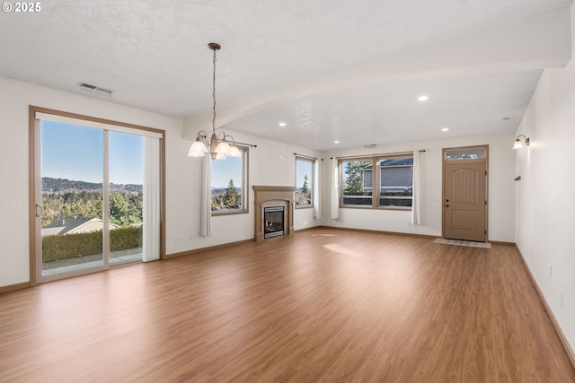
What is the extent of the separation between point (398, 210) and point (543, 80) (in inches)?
212

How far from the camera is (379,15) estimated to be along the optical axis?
2.37m

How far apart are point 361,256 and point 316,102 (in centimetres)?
309

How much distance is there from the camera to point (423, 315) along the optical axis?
2955 millimetres

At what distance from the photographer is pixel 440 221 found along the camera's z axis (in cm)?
776

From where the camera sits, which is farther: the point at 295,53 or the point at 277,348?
the point at 295,53

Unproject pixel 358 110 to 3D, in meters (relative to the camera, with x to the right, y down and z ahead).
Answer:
(1.25, -1.44, 5.03)

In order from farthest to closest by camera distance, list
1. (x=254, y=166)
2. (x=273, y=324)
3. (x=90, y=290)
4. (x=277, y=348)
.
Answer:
1. (x=254, y=166)
2. (x=90, y=290)
3. (x=273, y=324)
4. (x=277, y=348)

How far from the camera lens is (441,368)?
2.07 meters

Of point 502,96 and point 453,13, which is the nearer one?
point 453,13

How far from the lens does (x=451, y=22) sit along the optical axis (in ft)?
8.09

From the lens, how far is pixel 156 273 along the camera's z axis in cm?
452

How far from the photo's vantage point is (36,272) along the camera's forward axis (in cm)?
395

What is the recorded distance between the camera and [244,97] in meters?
4.41

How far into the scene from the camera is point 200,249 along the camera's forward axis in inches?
240

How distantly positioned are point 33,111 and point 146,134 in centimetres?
159

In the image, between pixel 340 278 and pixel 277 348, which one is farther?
pixel 340 278

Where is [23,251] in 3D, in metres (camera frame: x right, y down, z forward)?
(-3.58, 0.82, 3.84)

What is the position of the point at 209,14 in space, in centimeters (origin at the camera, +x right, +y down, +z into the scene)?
(-65, -148, 237)

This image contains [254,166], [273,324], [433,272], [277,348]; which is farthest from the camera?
[254,166]

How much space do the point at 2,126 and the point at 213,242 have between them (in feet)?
12.9

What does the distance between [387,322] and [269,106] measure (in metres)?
3.25

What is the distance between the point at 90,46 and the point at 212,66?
1.22 metres
